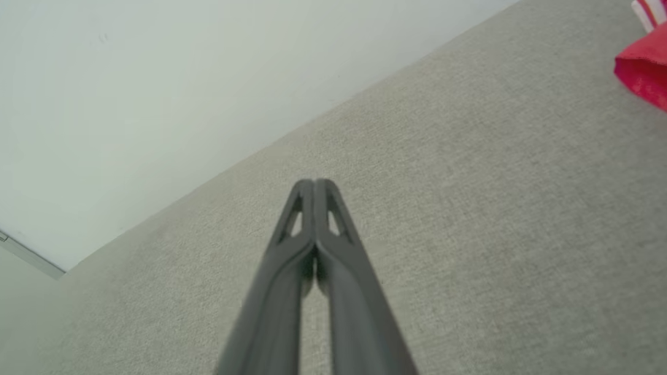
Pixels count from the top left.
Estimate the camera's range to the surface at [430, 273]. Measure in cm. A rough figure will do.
Somewhere near 21 cm.
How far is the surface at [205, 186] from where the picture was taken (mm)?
That's 523 mm.
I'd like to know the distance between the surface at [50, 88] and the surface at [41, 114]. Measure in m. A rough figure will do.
About 0.07 m.
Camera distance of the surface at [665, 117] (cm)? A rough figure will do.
About 20 cm from the camera.
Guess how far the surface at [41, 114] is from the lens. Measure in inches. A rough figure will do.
Close to 27 in.
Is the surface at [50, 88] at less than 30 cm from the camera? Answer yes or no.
no
